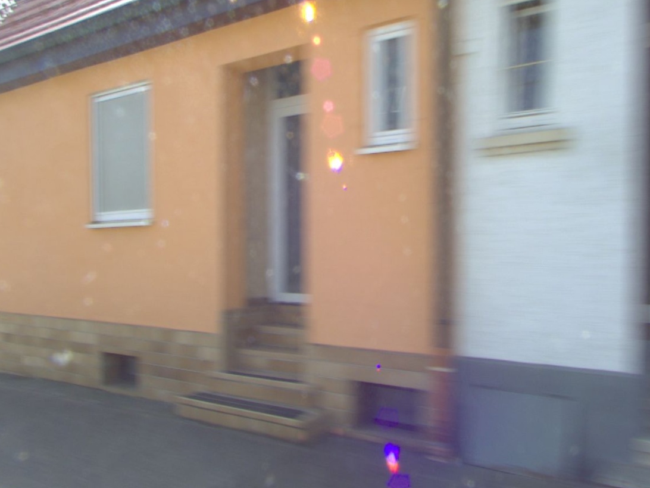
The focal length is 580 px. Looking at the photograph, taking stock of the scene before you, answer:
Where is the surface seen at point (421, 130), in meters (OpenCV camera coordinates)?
(0.73, -0.81, 4.37)

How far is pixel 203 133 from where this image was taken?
573 centimetres

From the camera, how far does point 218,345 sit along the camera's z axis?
555 centimetres

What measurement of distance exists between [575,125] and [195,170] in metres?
3.53

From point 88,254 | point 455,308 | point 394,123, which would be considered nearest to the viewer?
point 455,308

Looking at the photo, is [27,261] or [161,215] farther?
[27,261]

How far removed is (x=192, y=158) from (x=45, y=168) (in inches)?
105

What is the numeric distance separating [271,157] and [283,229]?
2.50 feet

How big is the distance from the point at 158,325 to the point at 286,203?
1.81 m

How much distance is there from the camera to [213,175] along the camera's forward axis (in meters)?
5.67

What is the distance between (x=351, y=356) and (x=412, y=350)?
535mm

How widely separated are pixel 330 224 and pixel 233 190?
4.22 feet

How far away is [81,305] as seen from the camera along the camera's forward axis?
6952 millimetres

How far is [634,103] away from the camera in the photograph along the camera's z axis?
3598mm

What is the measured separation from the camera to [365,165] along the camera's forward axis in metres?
4.67

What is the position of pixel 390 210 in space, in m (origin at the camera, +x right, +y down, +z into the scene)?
(0.51, -0.25, 4.52)

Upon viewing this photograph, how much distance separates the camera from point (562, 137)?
3.77 metres

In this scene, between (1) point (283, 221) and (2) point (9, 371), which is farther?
(2) point (9, 371)

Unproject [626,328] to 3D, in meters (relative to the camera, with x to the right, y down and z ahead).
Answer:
(1.90, 0.51, 3.57)

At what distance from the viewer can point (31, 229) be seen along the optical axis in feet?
25.0

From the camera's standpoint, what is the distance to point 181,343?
587cm

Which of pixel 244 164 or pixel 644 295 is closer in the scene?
pixel 644 295

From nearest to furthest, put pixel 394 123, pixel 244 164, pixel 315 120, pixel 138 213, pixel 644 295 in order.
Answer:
1. pixel 644 295
2. pixel 394 123
3. pixel 315 120
4. pixel 244 164
5. pixel 138 213
